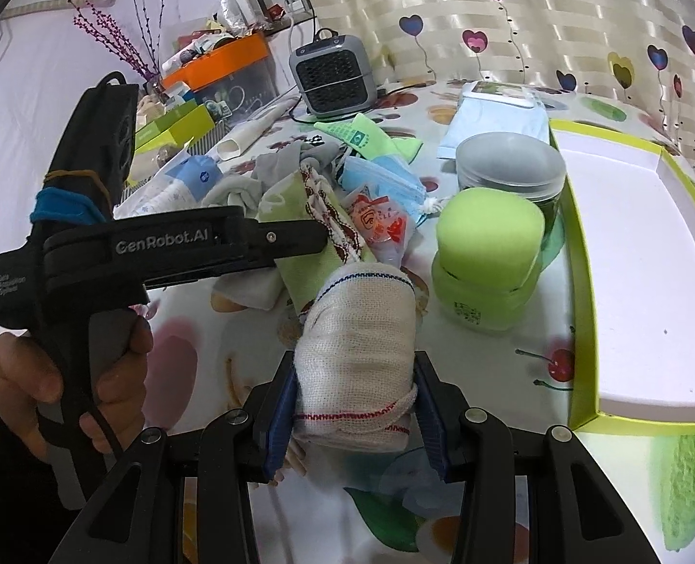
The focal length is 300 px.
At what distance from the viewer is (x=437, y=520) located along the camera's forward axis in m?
0.095

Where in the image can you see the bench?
(523, 501)

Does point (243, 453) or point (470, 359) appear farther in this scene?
point (470, 359)

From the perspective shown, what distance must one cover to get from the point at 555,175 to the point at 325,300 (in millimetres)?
139

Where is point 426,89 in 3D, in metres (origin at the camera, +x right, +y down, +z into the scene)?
(0.139, -0.345, 0.436)

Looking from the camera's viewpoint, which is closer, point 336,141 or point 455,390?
point 455,390

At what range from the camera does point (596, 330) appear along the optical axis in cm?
9.5

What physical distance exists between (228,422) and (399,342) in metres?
0.064

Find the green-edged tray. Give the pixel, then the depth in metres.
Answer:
[579, 260], 0.131 metres

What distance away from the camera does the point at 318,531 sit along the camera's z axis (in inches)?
4.10

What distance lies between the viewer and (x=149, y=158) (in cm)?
47.7

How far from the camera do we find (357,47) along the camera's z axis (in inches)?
13.09

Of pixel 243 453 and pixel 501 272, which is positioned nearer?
pixel 243 453

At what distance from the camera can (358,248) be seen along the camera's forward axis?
0.536ft

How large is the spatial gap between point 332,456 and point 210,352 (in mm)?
118

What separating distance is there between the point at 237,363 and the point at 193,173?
244 mm

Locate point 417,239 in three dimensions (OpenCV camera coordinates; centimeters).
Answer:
(4.9, -3.0, 20.6)

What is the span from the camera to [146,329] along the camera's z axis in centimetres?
11.9

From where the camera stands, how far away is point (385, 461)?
12.1cm
